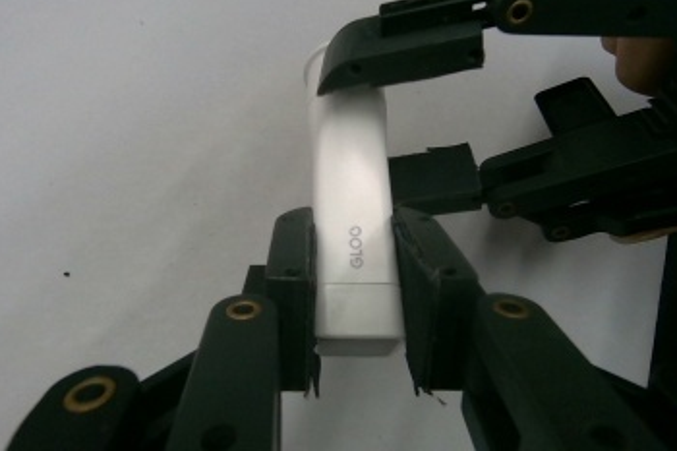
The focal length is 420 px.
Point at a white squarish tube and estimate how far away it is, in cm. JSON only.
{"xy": [358, 318], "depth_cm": 8.1}
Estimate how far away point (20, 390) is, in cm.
13.5
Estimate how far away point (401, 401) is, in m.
0.14
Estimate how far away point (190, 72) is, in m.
0.21
